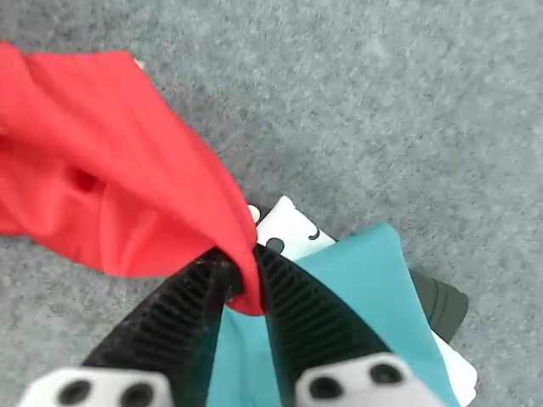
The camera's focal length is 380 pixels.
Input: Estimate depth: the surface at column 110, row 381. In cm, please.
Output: 7.5 cm
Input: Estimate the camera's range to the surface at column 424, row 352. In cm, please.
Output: 20.6 cm
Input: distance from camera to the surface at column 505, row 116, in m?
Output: 0.245 m
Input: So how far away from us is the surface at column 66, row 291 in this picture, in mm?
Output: 200 mm
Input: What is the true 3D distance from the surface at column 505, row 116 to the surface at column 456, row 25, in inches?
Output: 2.6 in
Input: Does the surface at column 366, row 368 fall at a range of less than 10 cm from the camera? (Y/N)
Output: Y
